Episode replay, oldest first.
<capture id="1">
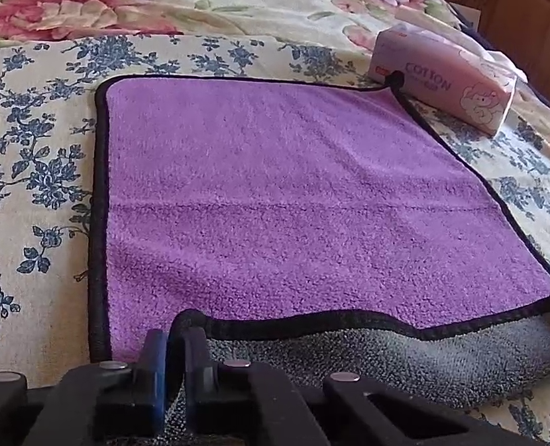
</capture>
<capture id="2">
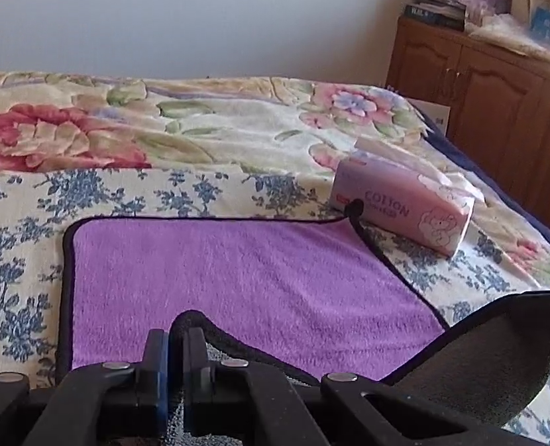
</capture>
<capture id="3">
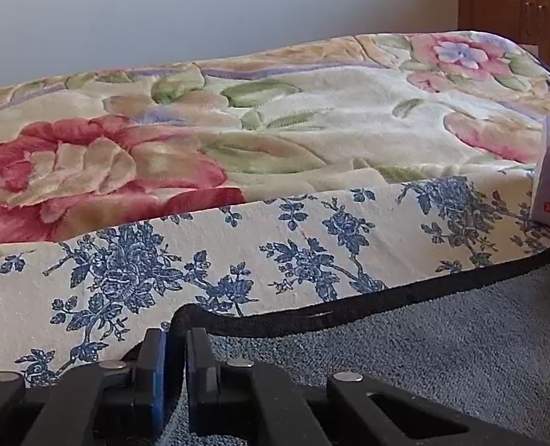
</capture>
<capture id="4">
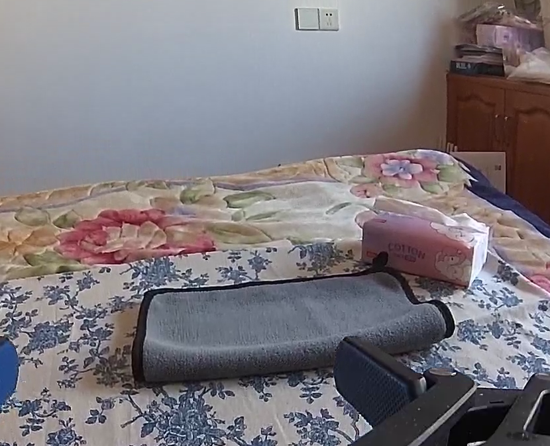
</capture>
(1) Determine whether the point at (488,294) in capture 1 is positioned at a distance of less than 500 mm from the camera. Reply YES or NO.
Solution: YES
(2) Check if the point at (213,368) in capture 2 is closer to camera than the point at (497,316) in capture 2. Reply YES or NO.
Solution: YES
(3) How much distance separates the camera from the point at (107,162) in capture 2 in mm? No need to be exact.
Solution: around 588 mm
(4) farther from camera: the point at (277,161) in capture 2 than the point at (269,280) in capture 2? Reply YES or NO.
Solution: YES
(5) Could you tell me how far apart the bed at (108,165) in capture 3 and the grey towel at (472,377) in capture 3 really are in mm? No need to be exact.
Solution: around 367 mm
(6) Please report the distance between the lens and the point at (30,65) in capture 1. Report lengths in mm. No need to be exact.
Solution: around 400 mm
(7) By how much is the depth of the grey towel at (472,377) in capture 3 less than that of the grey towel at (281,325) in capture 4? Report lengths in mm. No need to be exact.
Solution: 291 mm
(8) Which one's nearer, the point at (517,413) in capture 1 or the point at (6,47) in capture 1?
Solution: the point at (517,413) in capture 1
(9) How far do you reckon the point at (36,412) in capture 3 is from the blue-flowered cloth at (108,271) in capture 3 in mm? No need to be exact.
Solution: around 193 mm
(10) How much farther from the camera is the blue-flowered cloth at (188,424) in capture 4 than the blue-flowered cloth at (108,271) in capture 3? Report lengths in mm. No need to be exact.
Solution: 84 mm
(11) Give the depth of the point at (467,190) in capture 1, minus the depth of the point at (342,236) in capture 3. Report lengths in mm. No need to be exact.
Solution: 56 mm
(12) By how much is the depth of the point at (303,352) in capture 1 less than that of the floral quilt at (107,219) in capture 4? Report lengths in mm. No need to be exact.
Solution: 700 mm
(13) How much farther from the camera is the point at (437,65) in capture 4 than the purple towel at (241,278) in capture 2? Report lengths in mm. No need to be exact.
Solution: 1576 mm
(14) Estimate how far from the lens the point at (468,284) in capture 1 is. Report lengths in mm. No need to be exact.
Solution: around 275 mm
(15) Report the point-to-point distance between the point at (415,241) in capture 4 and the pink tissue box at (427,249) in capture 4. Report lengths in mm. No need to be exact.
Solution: around 17 mm
